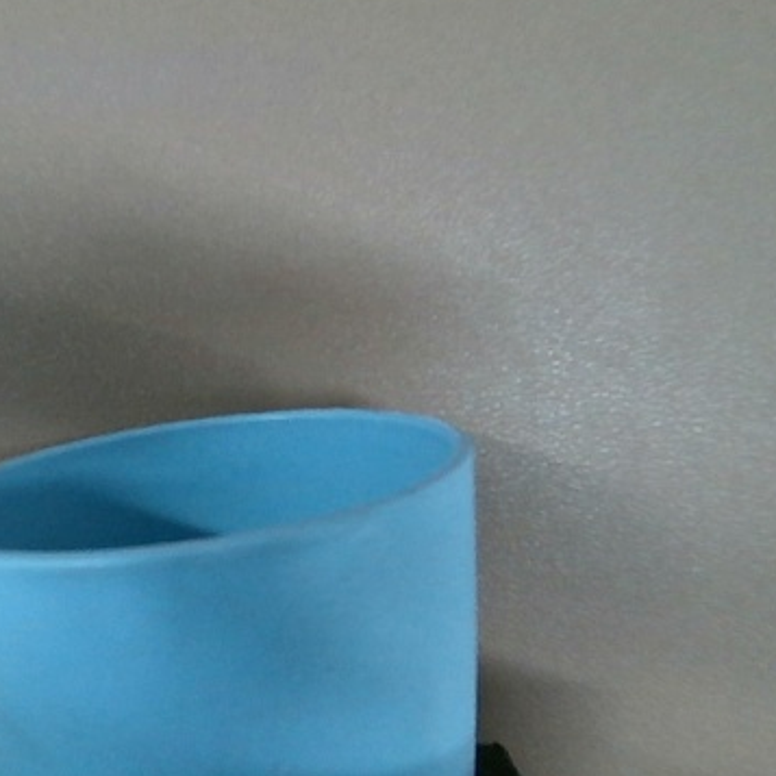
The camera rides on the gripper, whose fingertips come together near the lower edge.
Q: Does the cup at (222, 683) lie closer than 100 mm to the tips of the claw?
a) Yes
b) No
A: a
